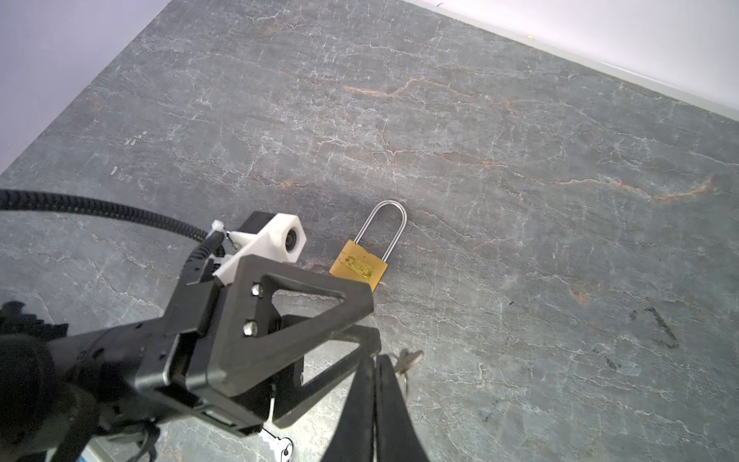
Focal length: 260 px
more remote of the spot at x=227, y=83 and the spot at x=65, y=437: The spot at x=227, y=83
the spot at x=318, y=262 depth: 324 millimeters
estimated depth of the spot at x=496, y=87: 381 millimeters
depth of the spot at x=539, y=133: 354 millimeters
